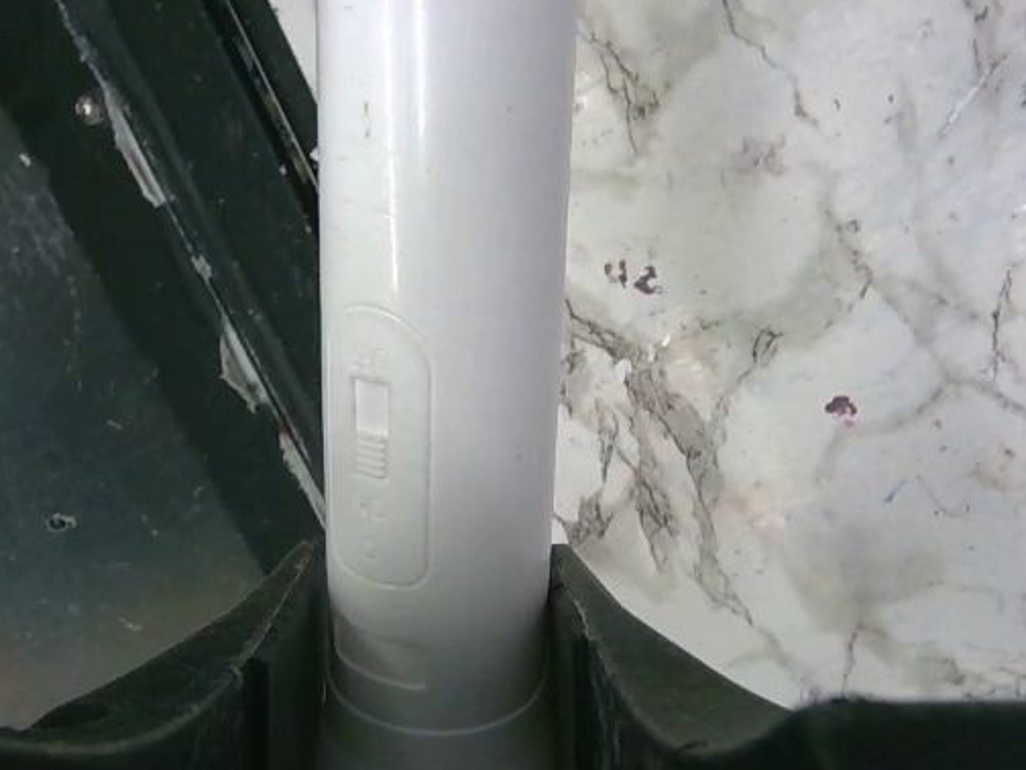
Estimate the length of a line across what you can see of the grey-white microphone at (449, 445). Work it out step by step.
Real size: about 3.6 cm
Endpoints: (325, 444), (555, 447)
Size in the image = sqrt((555 - 325)^2 + (447 - 444)^2) = 230 px
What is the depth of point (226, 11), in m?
0.31
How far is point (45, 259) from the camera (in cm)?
39.2
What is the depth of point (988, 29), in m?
0.22
